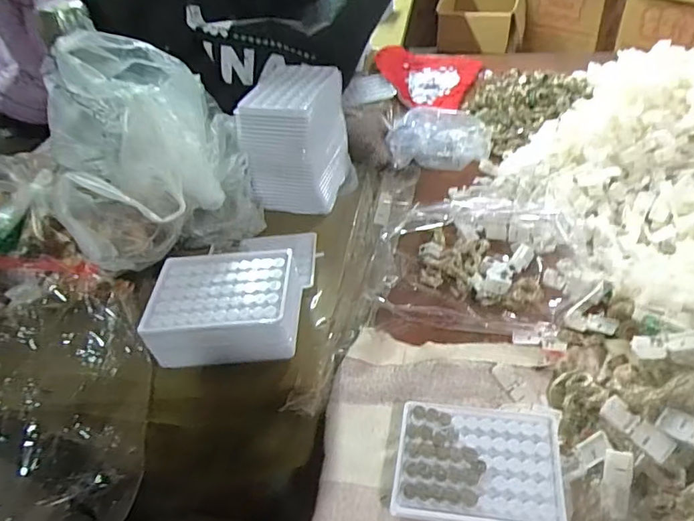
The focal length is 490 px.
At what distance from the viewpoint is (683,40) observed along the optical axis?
2.031 meters

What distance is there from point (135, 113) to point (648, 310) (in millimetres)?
548

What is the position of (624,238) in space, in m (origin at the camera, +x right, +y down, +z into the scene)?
(0.343, -0.028, 0.580)

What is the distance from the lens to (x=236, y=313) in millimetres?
473

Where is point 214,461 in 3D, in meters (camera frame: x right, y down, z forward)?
(-0.158, 0.242, 0.611)

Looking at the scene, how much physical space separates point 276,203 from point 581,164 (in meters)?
0.434

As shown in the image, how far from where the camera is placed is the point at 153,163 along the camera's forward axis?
1.797 ft

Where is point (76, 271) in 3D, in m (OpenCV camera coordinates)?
(-0.258, 0.011, 0.500)

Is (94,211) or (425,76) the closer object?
(94,211)

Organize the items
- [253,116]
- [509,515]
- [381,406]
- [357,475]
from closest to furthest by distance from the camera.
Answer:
[509,515] < [357,475] < [381,406] < [253,116]

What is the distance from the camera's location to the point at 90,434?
1.761 feet

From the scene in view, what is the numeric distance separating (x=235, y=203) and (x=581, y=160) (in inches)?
19.11

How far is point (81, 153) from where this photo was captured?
22.71 inches

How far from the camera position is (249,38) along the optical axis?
25.14 inches

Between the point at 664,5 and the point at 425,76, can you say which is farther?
the point at 664,5

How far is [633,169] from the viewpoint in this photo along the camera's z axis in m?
0.679

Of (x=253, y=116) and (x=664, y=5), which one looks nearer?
(x=253, y=116)

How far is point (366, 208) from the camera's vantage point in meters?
0.691

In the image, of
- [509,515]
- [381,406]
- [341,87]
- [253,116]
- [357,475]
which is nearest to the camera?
[509,515]

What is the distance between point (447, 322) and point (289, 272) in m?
0.176

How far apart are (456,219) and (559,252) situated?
14.3 centimetres

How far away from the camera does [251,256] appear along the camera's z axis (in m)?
0.532

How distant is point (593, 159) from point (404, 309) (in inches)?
15.41
